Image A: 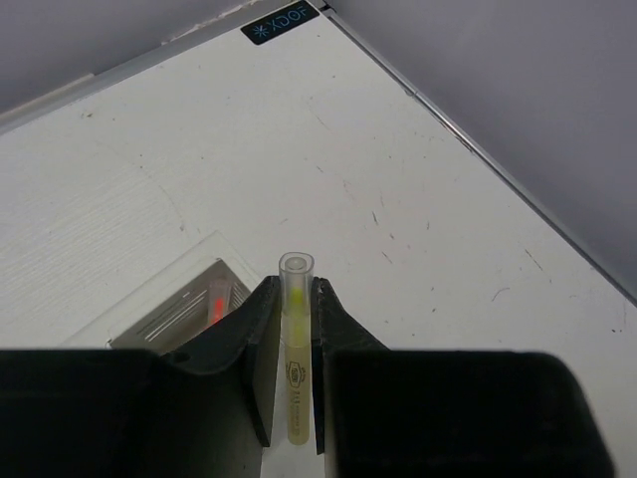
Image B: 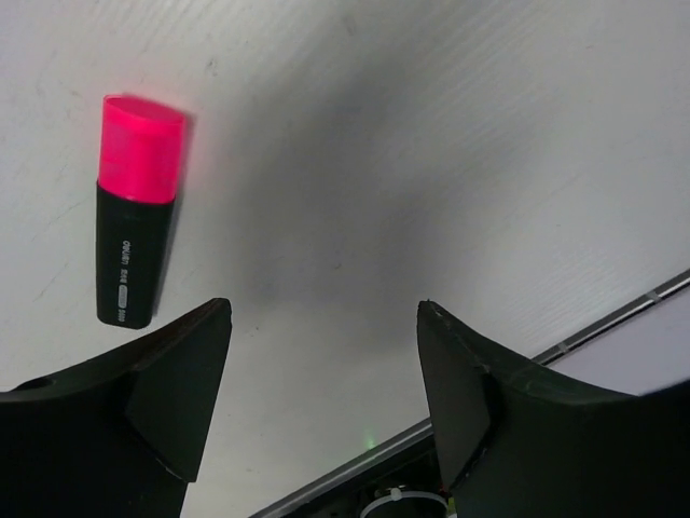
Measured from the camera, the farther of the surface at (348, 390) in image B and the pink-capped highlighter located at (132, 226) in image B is the surface at (348, 390) in image B.
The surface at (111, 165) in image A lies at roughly 38 cm from the camera.
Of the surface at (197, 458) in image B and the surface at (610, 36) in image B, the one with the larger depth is the surface at (610, 36) in image B.
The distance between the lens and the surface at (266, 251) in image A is 38 cm.
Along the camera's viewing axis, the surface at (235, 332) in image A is 9 cm out.
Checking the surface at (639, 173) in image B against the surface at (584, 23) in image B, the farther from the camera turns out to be the surface at (639, 173) in image B.
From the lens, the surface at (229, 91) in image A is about 44 cm away.
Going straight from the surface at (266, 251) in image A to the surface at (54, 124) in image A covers 25 cm.
